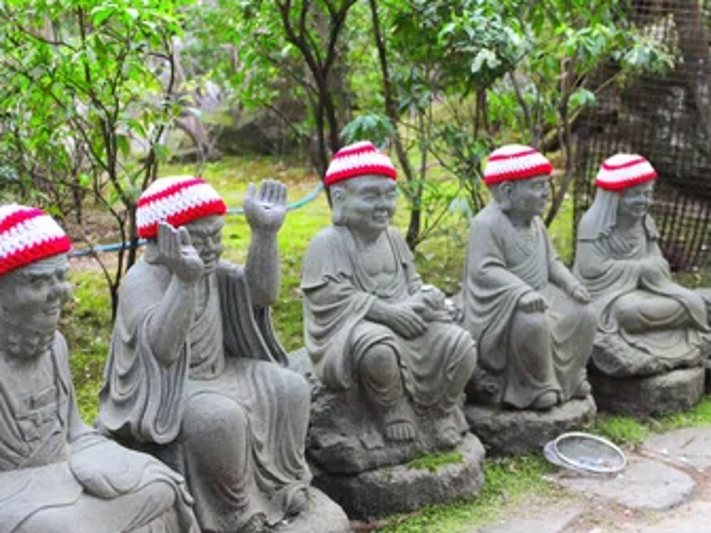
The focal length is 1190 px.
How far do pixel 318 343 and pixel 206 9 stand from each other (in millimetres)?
3915

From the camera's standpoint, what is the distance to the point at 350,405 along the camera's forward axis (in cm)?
532

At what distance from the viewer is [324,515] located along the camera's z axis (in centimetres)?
472

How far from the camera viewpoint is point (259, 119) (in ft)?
48.0

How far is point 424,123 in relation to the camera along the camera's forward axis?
880cm

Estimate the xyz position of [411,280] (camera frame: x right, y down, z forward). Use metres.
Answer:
(0.27, 0.07, 5.64)

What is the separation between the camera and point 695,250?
32.4 feet

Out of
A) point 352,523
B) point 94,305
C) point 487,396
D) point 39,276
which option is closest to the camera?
point 39,276

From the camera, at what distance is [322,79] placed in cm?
771

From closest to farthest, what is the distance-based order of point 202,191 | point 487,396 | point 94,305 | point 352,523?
1. point 202,191
2. point 352,523
3. point 487,396
4. point 94,305

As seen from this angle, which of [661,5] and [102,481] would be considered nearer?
[102,481]

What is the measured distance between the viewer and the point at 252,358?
4739 millimetres

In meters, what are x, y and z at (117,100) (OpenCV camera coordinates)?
(-1.38, -0.97, 7.06)

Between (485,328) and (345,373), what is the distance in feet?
3.79

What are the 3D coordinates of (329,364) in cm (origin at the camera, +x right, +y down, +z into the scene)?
(-12, 43, 524)

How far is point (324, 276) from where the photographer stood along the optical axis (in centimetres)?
535

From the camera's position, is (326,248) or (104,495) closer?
(104,495)

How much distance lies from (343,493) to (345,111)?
489cm

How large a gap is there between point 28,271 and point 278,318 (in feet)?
14.9

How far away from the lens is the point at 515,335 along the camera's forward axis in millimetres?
6003

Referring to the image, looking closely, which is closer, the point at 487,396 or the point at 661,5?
the point at 487,396

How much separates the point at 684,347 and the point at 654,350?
9.9 inches

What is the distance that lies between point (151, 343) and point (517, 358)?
2397 millimetres
